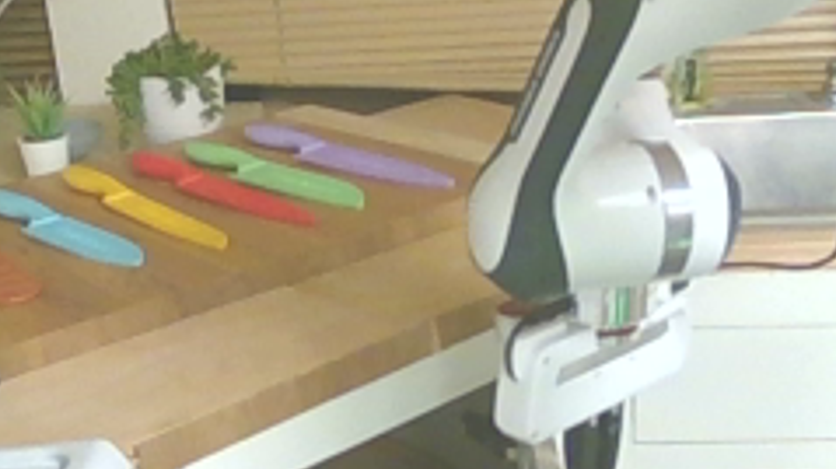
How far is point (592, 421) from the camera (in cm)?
105.8
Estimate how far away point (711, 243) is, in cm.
89.9
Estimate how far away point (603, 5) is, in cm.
76.7
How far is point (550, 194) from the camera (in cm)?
84.4
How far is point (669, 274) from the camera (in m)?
0.911
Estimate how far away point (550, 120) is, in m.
0.818
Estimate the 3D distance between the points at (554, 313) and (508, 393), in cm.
6.7
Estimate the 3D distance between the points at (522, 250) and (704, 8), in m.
0.193
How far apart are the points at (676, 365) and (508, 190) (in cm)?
31.1
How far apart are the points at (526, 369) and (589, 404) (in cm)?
8.1
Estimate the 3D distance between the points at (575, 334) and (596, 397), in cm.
6.3
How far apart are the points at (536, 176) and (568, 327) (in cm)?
19.6
